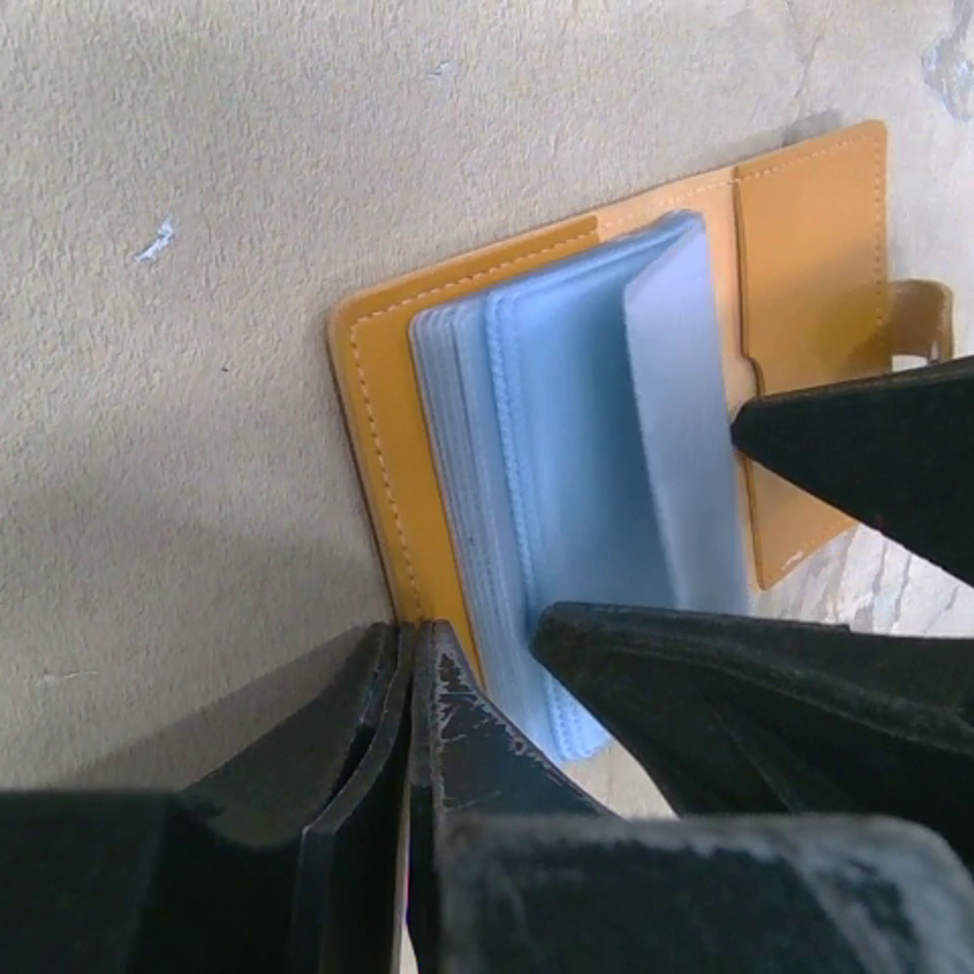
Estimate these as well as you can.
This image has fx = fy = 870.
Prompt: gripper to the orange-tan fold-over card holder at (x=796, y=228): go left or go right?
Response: Confirmed: right.

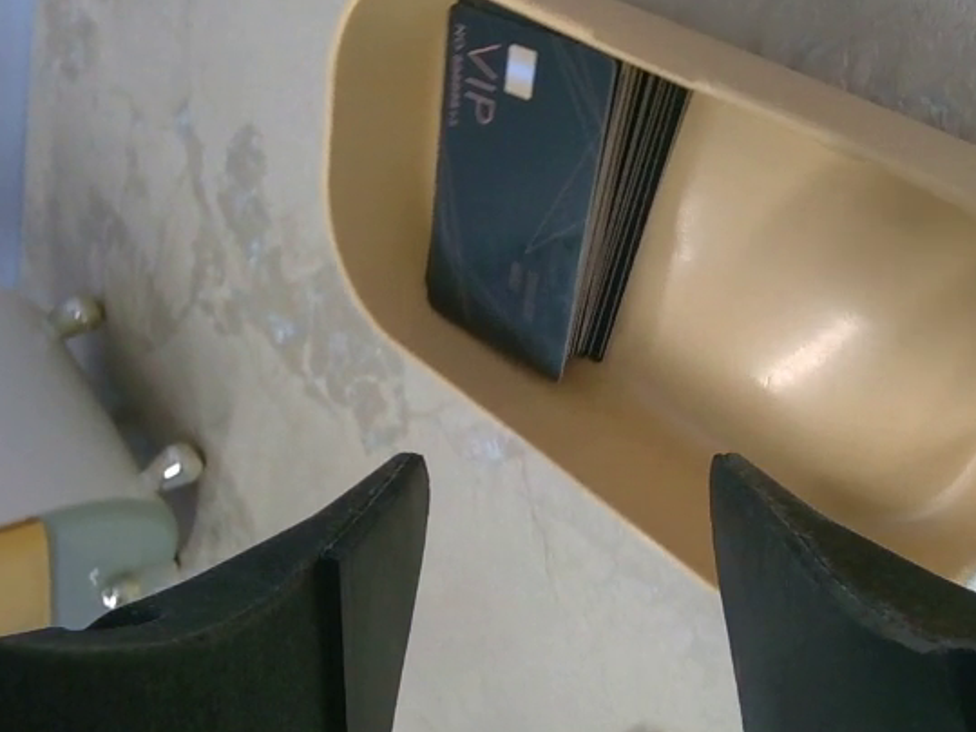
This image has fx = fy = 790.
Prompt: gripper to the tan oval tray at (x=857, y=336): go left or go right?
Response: Confirmed: right.

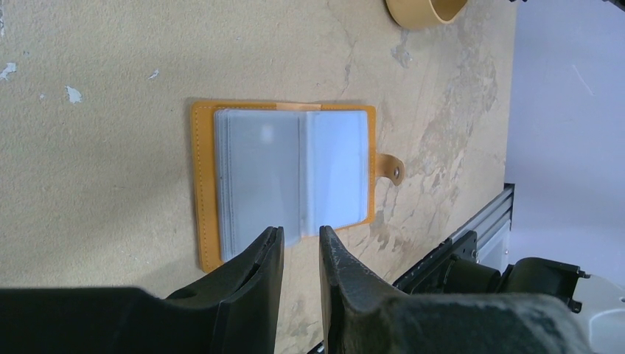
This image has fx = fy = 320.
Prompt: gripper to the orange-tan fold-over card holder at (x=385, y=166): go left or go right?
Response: Confirmed: right.

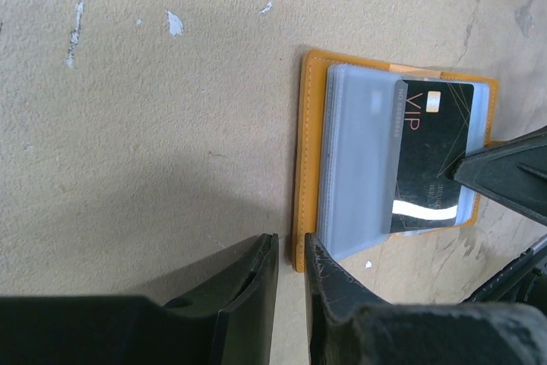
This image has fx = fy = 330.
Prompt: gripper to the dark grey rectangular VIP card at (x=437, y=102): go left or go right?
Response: Confirmed: right.

